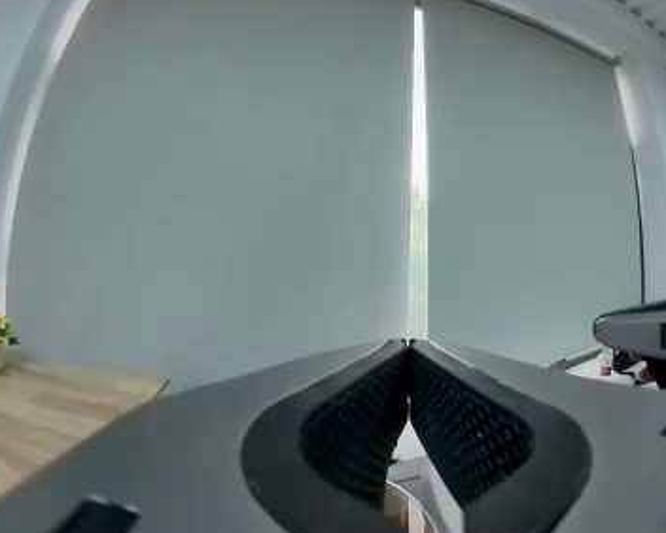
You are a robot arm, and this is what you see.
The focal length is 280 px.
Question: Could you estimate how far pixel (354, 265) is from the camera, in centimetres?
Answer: 111.1

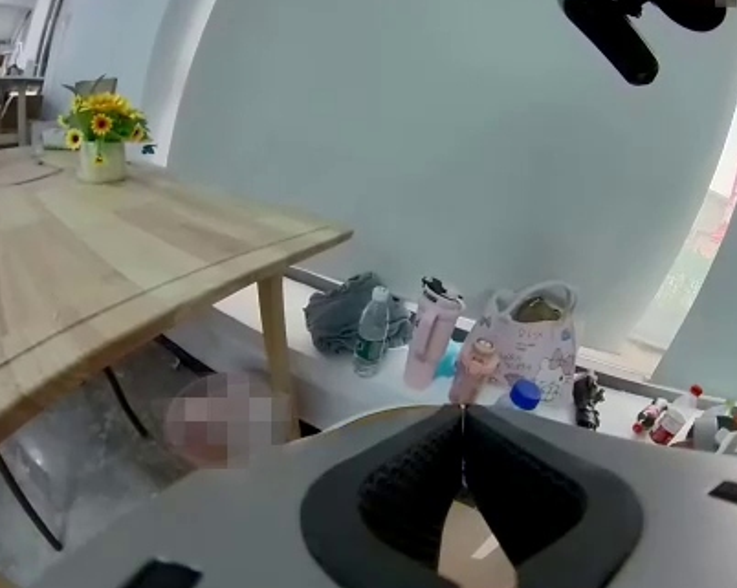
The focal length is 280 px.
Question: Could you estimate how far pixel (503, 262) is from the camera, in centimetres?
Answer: 65.9

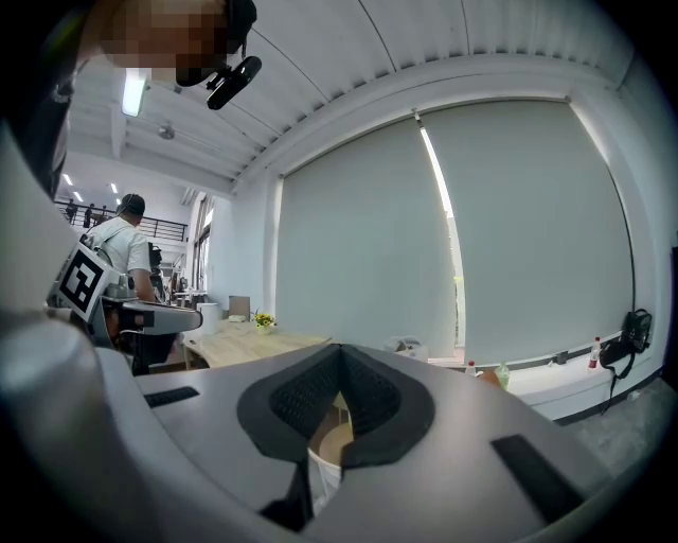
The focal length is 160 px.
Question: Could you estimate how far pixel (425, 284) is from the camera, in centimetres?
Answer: 103.2

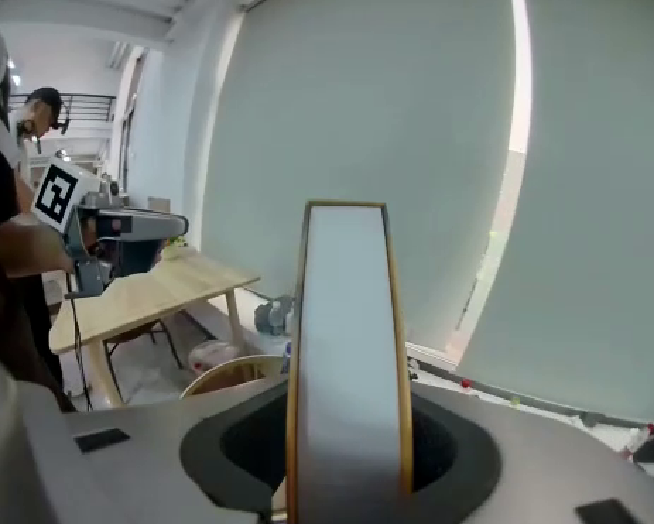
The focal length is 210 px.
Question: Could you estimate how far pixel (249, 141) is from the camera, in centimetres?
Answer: 113.6

